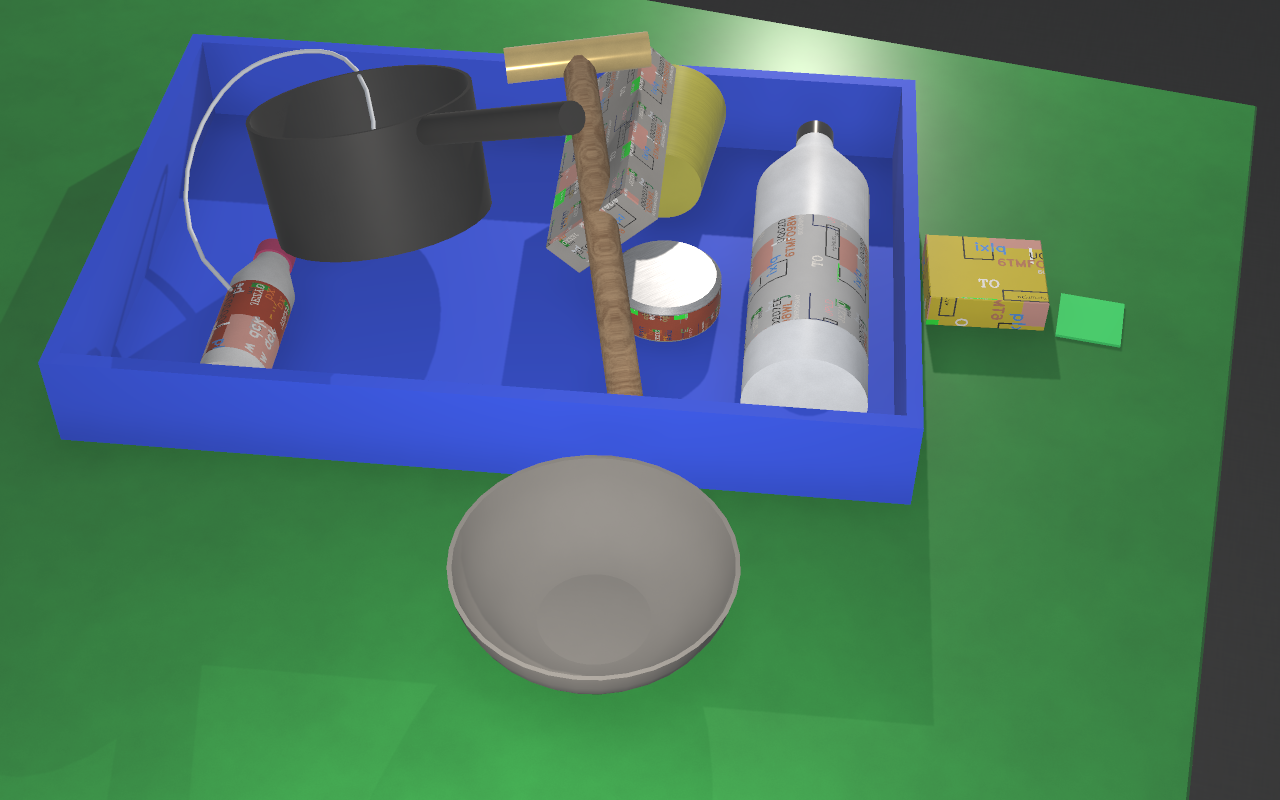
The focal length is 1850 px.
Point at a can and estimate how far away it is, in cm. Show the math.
Location: (671, 290)
Opposite edges: (629, 296), (721, 282)
Apparent span = √((721 − 629)² + (296 − 282)²) = 93 px
True span ≈ 7.0 cm
Depth = focal length × true span ÷ apparent span = 1850 × 7.0 ÷ 93 = 139.2 cm
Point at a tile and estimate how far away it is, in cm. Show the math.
Location: (1090, 320)
Opposite edges: (1058, 314), (1122, 325)
Apparent span = √((1122 − 1058)² + (325 − 314)²) = 65 px
True span ≈ 4.9 cm
Depth = focal length × true span ÷ apparent span = 1850 × 4.9 ÷ 65 = 139.5 cm
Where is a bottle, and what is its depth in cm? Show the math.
Location: (809, 281)
Opposite edges: (751, 260), (868, 268)
Apparent span = √((868 − 751)² + (268 − 260)²) = 117 px
True span ≈ 8.5 cm
Depth = focal length × true span ÷ apparent span = 1850 × 8.5 ÷ 117 = 134.4 cm
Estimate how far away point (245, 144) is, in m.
1.552
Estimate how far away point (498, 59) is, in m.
1.520
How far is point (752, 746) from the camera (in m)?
1.132
